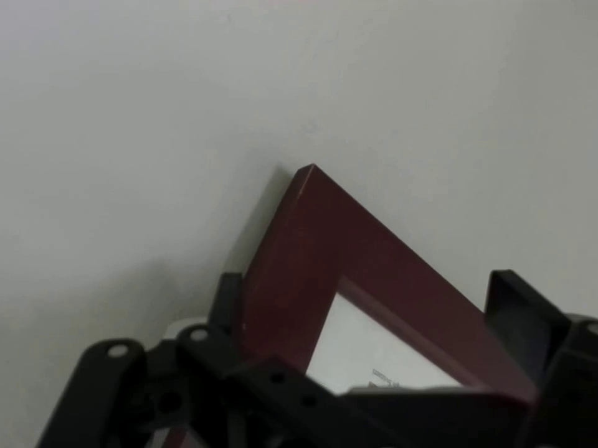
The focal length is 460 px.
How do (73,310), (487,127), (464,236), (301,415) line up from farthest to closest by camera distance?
(487,127), (464,236), (73,310), (301,415)

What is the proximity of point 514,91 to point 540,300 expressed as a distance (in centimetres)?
26.8

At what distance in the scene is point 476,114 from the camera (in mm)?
321

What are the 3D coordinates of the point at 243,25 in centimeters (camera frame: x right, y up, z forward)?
(-2.6, 9.3, 21.5)

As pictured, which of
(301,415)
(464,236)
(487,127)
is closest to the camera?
(301,415)

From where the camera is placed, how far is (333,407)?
83 millimetres

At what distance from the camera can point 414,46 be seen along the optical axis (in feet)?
0.951

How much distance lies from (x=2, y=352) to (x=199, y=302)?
6.8 cm

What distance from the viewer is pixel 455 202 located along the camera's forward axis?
0.292 meters

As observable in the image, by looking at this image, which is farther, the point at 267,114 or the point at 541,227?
the point at 541,227

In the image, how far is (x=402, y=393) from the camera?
0.097m

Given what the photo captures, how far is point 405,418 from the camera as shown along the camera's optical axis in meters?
0.089

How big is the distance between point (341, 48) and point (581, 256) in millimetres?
272

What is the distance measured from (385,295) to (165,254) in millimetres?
102

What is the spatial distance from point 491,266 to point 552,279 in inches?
3.10

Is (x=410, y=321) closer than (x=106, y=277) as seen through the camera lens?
No

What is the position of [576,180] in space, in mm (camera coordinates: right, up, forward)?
(233, 36, 395)

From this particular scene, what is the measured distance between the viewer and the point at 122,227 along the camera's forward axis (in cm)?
16.7

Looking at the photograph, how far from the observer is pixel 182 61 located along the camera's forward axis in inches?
7.59

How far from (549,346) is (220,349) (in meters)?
0.090

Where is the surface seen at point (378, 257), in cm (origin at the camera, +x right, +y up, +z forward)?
(3.7, -1.6, 21.3)

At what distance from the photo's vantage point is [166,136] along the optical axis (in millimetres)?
183
